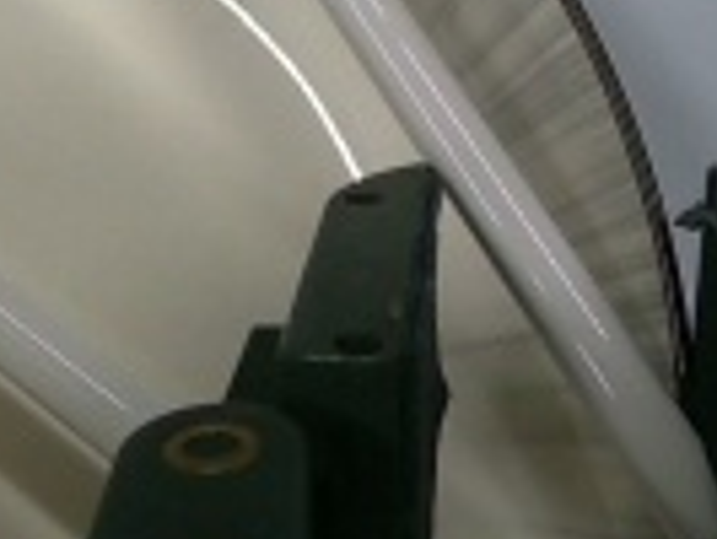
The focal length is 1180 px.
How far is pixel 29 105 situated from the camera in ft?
0.445

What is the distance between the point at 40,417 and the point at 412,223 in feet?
0.193

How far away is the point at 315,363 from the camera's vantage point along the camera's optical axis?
74 millimetres

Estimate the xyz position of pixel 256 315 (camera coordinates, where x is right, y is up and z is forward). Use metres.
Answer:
(-0.011, -0.005, 0.131)

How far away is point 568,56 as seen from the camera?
0.111 meters

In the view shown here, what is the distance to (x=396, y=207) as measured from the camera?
0.094 meters

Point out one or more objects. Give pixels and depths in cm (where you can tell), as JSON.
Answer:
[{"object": "plate", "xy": [132, 94], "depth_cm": 13.5}, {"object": "white chopstick", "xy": [407, 94]}]

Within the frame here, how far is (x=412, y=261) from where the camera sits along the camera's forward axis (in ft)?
0.280

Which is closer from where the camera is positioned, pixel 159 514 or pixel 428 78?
pixel 159 514

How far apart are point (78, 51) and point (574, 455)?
0.239 ft

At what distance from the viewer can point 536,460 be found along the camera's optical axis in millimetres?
117

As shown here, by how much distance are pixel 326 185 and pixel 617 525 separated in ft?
0.171

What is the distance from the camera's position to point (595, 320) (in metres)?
0.092

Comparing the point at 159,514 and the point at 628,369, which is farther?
the point at 628,369

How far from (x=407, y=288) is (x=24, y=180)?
2.69 inches

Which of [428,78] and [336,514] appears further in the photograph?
[428,78]

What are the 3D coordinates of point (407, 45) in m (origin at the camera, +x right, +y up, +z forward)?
(0.005, 0.021, 0.108)

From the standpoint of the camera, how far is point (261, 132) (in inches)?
5.20
